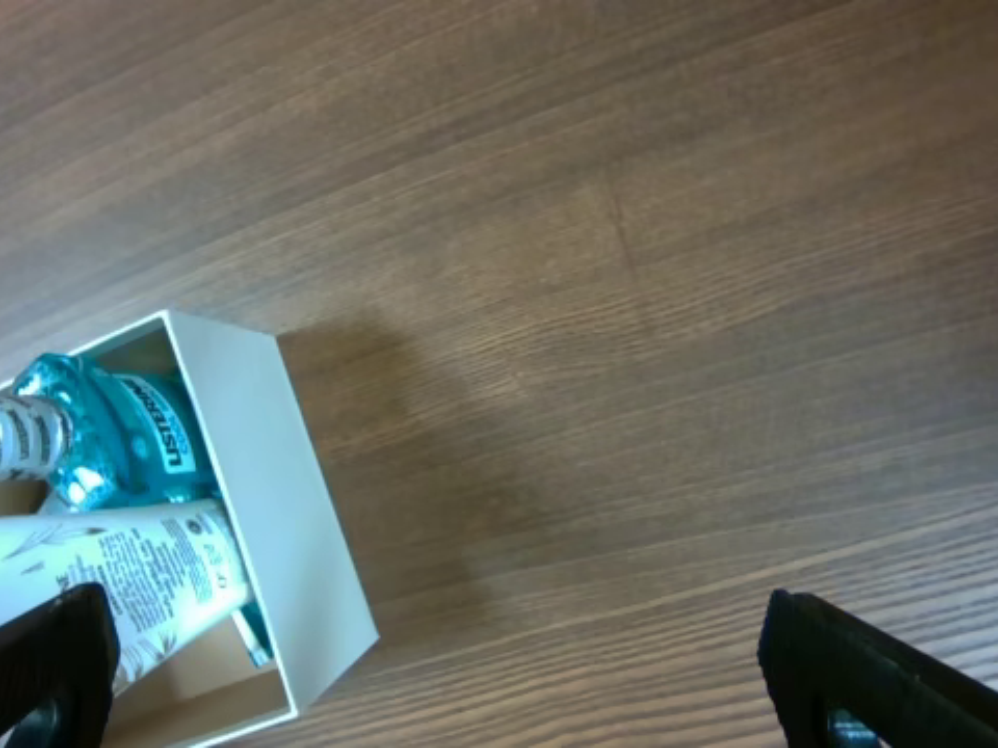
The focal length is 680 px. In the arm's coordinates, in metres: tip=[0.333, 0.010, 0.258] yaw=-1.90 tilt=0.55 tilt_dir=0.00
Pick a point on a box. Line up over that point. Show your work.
Box: pixel (302, 584)
Where the gripper would land: (556, 480)
Offset right in the picture ~ -0.114 m
Offset up in the picture ~ -0.046 m
Picture right, in the arm's axes = (cos(yaw), sin(yaw)) = (cos(-1.90), sin(-1.90)) = (-0.323, -0.946)
Picture up, in the arm's axes = (-sin(yaw), cos(yaw)) = (0.946, -0.323)
Move = offset right * picture right + offset up * picture up = -0.114 * (-0.323, -0.946) + (-0.046) * (0.946, -0.323) = (-0.007, 0.123) m
Goal = tip + move = (0.333, 0.010) + (-0.007, 0.123) = (0.326, 0.133) m
Distance to move = sqrt((-0.007)**2 + 0.123**2) = 0.123 m
Lined up before the move (within 0.02 m)? 0.123 >= 0.02, so no
